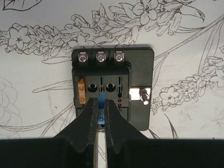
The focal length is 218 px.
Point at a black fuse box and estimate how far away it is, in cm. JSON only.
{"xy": [113, 73], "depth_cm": 17.5}
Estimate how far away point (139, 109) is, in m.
0.205
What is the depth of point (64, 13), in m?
0.176
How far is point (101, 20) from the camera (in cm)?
17.9
